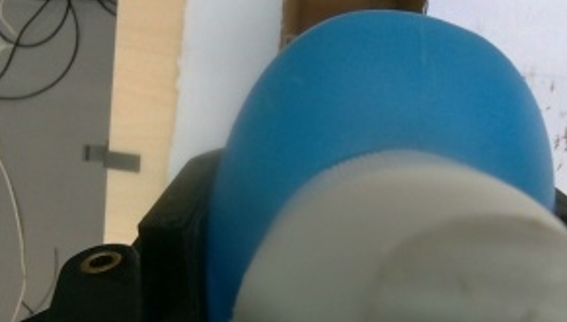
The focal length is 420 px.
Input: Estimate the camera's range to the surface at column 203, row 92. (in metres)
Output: 0.483m
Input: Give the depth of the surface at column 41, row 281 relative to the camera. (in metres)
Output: 1.282m
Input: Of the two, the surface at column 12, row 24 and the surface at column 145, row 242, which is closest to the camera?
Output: The surface at column 145, row 242
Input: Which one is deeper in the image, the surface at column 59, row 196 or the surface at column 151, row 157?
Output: The surface at column 59, row 196
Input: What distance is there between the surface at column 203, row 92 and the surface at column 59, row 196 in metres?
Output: 0.954m
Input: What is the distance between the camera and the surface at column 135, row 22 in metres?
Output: 0.494m
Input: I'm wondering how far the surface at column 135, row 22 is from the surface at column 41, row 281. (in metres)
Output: 1.082m
